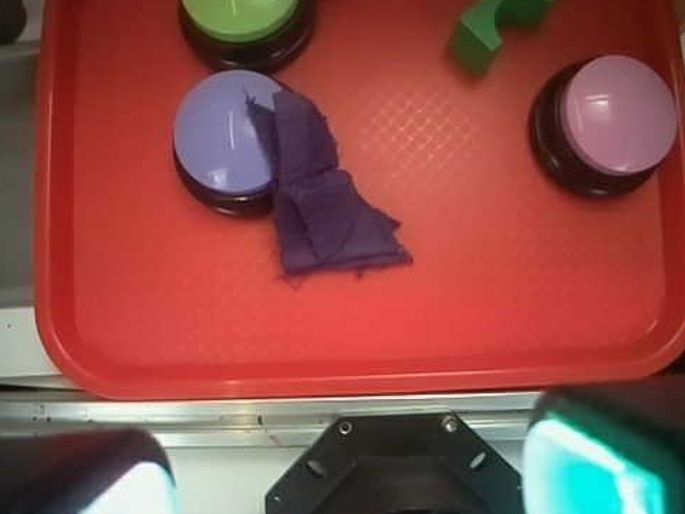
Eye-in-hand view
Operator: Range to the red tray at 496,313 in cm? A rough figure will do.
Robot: 29
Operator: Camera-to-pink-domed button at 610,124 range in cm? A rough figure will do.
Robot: 26
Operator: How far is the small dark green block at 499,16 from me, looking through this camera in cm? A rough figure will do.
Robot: 29
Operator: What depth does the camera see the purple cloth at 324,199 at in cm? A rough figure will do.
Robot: 27
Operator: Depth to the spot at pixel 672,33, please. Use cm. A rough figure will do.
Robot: 29
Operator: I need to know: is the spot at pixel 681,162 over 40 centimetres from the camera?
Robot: Nope.
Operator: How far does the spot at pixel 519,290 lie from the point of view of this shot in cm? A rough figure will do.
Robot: 29
